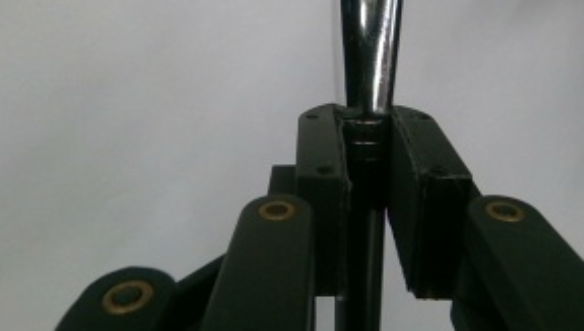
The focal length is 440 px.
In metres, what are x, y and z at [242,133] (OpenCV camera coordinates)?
(-0.020, -0.014, 0.183)

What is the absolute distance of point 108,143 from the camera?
16.7cm

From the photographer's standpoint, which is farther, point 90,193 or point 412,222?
point 90,193

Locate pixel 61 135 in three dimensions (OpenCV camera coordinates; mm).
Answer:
(-83, -11, 163)

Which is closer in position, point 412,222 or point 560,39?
point 412,222

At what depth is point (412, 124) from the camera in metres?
0.083

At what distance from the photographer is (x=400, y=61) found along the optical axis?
211mm

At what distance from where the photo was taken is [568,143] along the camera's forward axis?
23.7 centimetres

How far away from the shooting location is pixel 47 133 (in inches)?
6.36

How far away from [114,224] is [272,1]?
114 millimetres

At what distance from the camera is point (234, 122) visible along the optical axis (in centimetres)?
18.3

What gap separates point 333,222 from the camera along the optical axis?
0.248 feet

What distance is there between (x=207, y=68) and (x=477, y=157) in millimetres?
138

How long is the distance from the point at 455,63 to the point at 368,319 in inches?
6.46

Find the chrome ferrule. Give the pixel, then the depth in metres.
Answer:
(370, 23), 0.078 metres

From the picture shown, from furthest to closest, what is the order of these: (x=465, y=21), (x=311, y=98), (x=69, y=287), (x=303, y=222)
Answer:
1. (x=465, y=21)
2. (x=311, y=98)
3. (x=69, y=287)
4. (x=303, y=222)

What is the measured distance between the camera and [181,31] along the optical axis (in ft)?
0.594
